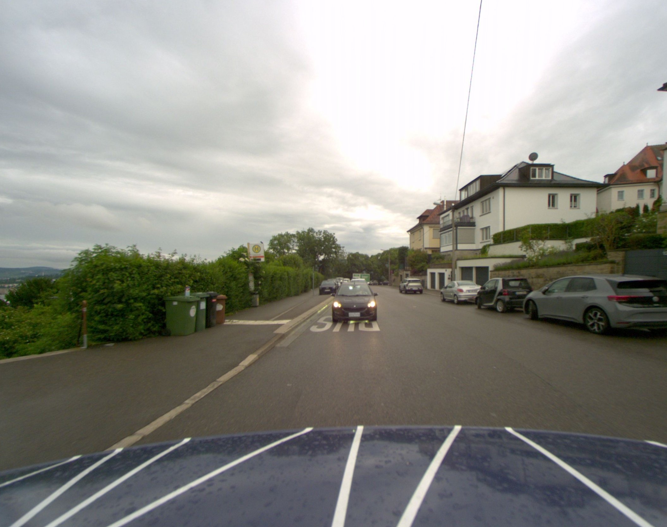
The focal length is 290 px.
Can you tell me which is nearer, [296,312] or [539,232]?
[296,312]

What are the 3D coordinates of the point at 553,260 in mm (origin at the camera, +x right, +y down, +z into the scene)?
(11829, -181, 14377)

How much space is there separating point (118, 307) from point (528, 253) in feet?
70.6

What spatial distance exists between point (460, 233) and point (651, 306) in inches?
1202

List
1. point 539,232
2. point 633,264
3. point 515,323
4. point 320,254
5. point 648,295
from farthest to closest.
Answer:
point 320,254 > point 539,232 > point 633,264 > point 515,323 > point 648,295

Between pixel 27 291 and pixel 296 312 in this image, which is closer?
pixel 296 312

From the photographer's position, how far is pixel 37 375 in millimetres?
5199

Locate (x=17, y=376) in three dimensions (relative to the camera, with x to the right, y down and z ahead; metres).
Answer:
(-5.15, 1.87, 5.18)

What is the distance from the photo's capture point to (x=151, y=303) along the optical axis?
730 centimetres

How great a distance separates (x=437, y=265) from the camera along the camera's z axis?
33236 mm

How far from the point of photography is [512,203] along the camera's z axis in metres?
29.2

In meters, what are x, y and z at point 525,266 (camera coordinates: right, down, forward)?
(11.69, 0.19, 16.46)

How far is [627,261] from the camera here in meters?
10.4

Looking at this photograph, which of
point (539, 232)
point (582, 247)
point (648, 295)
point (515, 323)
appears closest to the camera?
point (648, 295)

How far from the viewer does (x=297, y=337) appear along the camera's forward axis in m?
8.56

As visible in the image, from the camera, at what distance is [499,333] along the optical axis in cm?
750

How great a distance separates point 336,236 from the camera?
65328mm

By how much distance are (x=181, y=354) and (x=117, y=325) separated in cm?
165

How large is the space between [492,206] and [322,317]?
1061 inches

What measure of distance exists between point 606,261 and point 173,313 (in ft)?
52.7

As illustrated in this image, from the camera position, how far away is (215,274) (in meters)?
10.6

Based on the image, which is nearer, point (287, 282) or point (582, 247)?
point (582, 247)

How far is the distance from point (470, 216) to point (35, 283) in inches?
2151
